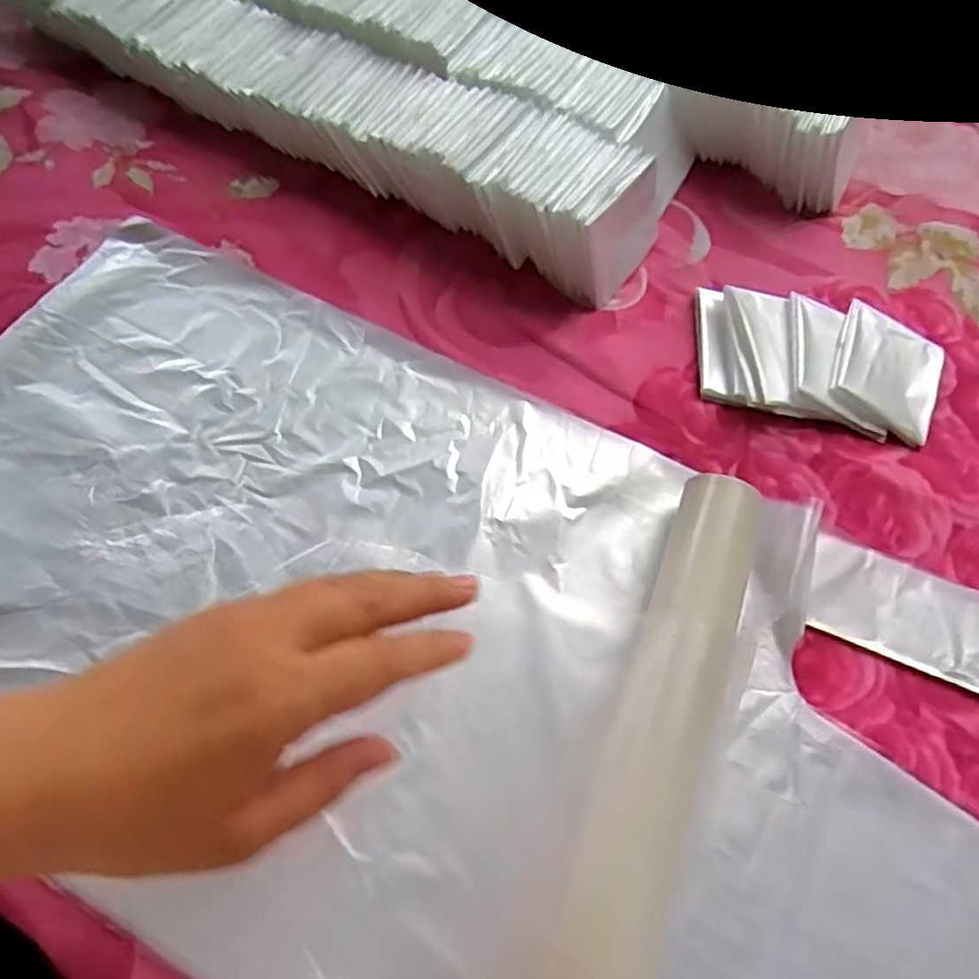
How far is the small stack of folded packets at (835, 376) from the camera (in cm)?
42.4
